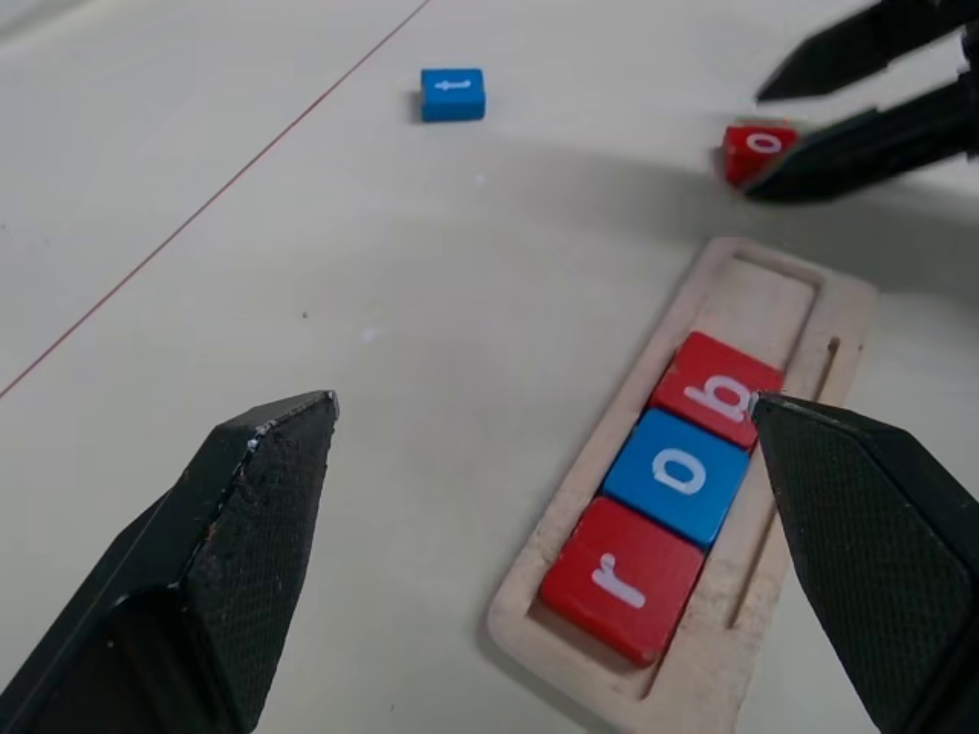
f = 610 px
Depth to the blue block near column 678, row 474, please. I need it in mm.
From the viewpoint of this photo, the blue block near column 678, row 474 is 161 mm away.
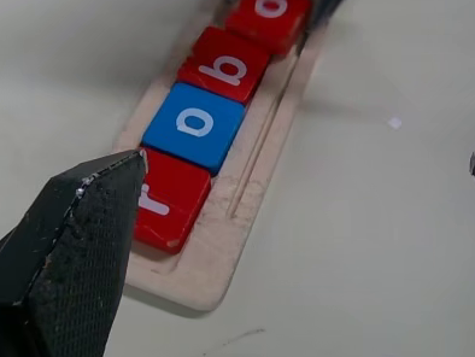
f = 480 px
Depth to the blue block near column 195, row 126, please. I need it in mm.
From the viewpoint of this photo, the blue block near column 195, row 126 is 182 mm away.
